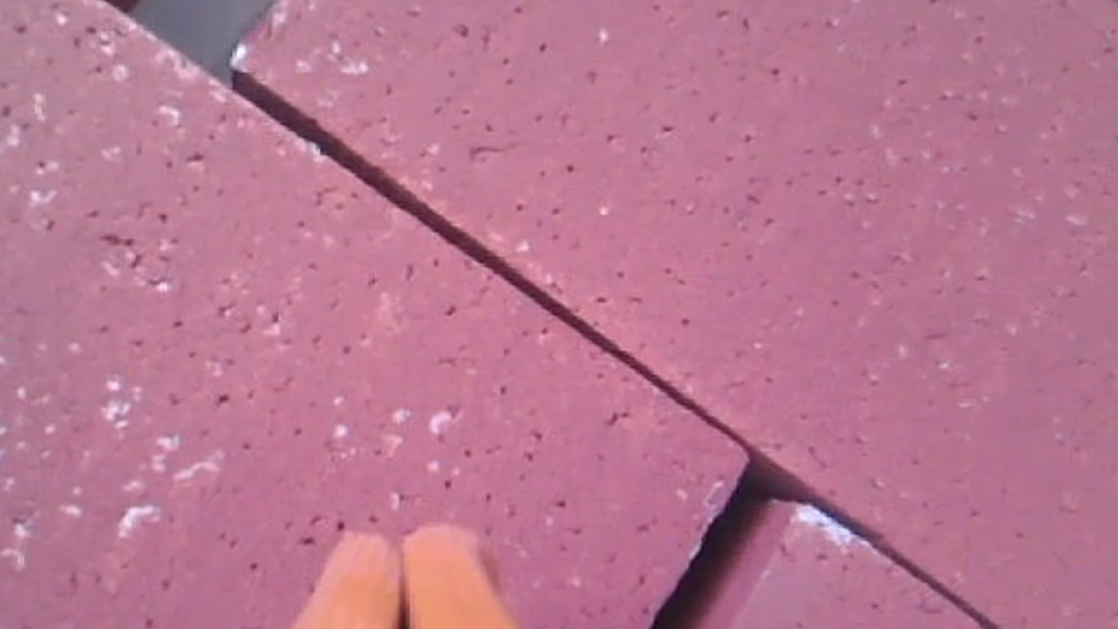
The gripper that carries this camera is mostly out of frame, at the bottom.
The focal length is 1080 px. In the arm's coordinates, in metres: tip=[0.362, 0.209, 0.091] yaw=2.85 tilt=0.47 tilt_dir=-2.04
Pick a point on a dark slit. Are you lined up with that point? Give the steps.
Dark slit: pixel (702, 603)
Where the gripper would land: (371, 557)
Offset right in the picture ~ 0.058 m
Offset up in the picture ~ -0.008 m
Picture right, in the arm's axes = (cos(yaw), sin(yaw)) = (cos(2.85), sin(2.85)) = (-0.958, 0.287)
Picture up, in the arm's axes = (-sin(yaw), cos(yaw)) = (-0.287, -0.958)
Move = offset right * picture right + offset up * picture up = 0.058 * (-0.958, 0.287) + (-0.008) * (-0.287, -0.958) = (-0.053, 0.024) m
New position = tip + move = (0.362, 0.209) + (-0.053, 0.024) = (0.309, 0.233) m
Length of the move = sqrt((-0.053)**2 + 0.024**2) = 0.058 m
Lined up (within 0.02 m)? 0.058 >= 0.02, so no
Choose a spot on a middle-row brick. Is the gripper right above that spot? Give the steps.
Middle-row brick: pixel (156, 397)
Where the gripper would land: (371, 557)
Offset right in the picture ~ -0.036 m
Offset up in the picture ~ 0.026 m
Picture right, in the arm's axes = (cos(yaw), sin(yaw)) = (cos(2.85), sin(2.85)) = (-0.958, 0.287)
Picture up, in the arm's axes = (-sin(yaw), cos(yaw)) = (-0.287, -0.958)
Move = offset right * picture right + offset up * picture up = -0.036 * (-0.958, 0.287) + 0.026 * (-0.287, -0.958) = (0.027, -0.035) m
New position = tip + move = (0.362, 0.209) + (0.027, -0.035) = (0.389, 0.174) m
Length of the move = sqrt(0.027**2 + (-0.035)**2) = 0.044 m
Lined up (within 0.02 m)? 0.044 >= 0.02, so no
